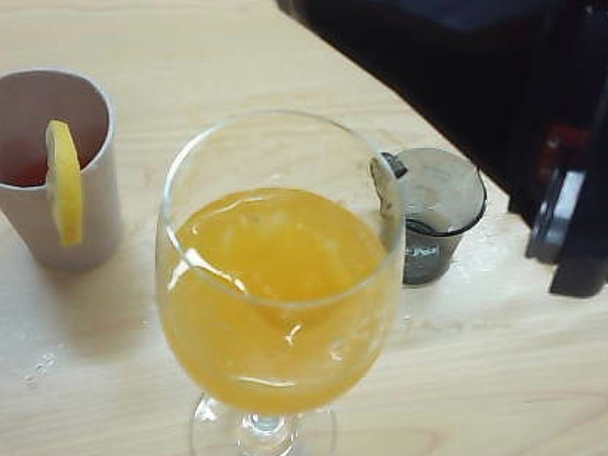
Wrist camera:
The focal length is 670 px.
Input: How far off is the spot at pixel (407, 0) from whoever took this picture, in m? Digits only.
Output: 0.158
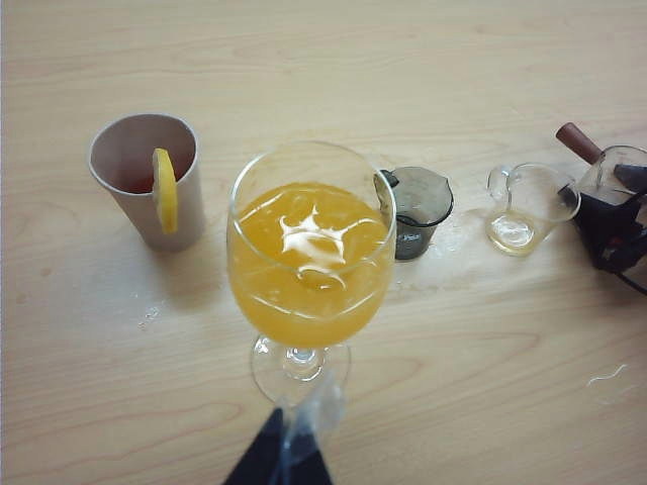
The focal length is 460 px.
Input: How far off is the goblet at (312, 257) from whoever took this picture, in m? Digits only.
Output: 0.192
